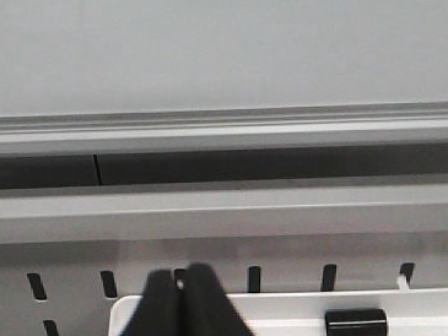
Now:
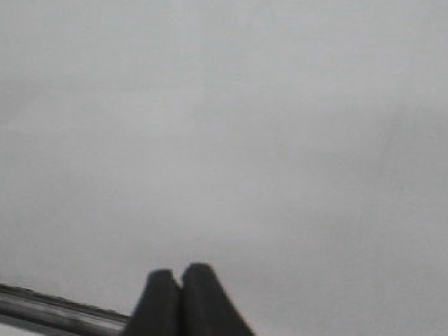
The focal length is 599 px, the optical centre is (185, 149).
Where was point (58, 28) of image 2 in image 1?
out of view
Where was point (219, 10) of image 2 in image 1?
out of view
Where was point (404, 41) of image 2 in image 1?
out of view
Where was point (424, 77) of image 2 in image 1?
out of view
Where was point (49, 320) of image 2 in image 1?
out of view
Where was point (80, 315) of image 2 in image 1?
out of view
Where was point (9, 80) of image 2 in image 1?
out of view
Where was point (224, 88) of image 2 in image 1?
out of view
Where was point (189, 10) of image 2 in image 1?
out of view
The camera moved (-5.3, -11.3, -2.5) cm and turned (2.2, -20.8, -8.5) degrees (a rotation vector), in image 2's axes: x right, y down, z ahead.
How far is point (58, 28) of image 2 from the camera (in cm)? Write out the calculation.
Same point in image 1: out of view, so can't triangulate
Depth by eye ≈ 24.3 cm
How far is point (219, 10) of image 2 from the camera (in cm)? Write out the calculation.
Same point in image 1: out of view, so can't triangulate
Depth by eye ≈ 21.0 cm
